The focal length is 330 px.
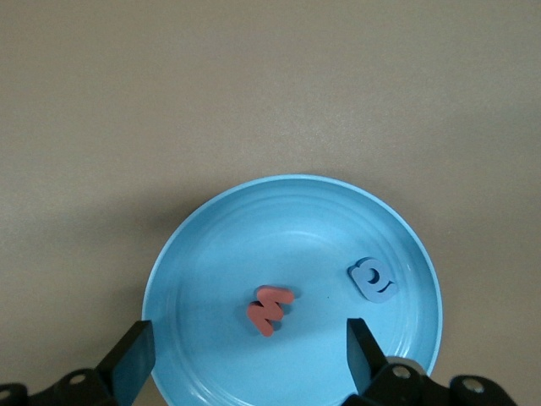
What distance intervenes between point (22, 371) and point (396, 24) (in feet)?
1.187

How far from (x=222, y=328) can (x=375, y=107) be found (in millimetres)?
189

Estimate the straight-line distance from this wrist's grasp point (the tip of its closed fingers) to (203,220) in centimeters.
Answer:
7.5

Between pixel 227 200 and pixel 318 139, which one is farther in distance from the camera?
pixel 318 139

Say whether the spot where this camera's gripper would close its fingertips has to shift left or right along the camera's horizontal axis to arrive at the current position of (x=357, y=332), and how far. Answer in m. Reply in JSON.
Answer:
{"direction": "right", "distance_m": 0.045}

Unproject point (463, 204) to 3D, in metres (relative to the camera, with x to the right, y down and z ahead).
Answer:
(0.139, 0.000, 0.236)

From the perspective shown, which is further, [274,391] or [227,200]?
[274,391]

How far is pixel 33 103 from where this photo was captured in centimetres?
22.1

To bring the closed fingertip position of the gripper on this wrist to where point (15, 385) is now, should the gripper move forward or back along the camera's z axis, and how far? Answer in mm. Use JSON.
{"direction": "back", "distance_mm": 64}

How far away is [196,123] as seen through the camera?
8.88 inches

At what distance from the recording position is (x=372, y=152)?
231mm

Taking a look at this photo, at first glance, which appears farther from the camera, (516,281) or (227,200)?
(516,281)

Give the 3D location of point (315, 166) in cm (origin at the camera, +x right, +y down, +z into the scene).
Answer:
(3.1, -2.7, 23.0)

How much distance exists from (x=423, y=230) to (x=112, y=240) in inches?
8.76

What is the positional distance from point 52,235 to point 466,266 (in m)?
0.298

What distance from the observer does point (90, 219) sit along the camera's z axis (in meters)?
0.228

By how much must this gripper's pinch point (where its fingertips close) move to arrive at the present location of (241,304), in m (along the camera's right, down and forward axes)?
(-0.011, 0.011, 0.067)

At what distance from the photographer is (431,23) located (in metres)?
0.225

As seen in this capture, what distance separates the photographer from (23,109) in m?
0.221

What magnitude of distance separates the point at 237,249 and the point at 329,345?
0.096 metres

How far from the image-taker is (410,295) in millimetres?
227

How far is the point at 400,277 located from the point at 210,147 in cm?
16.0

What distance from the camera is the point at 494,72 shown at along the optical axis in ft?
0.752

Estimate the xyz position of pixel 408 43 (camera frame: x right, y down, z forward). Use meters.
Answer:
(0.095, -0.112, 0.226)

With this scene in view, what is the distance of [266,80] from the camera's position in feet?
0.738
